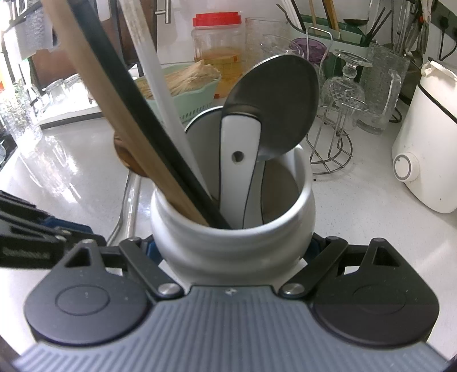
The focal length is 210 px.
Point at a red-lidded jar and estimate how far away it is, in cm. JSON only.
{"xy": [216, 33], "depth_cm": 31.6}
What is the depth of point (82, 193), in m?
0.23
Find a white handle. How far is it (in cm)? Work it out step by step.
Position in the image: (240, 131)
Edge pixels: (220, 170), (252, 172)
Size in the image = √((252 - 220)² + (172 - 170)²) = 32 px
Physical size ≈ 1.4 cm
Distance from the camera = focal length · physical size / size in the image = 210 · 1.4 / 32 = 9.2 cm
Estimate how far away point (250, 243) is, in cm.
6.6
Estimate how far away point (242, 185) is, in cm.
9.1
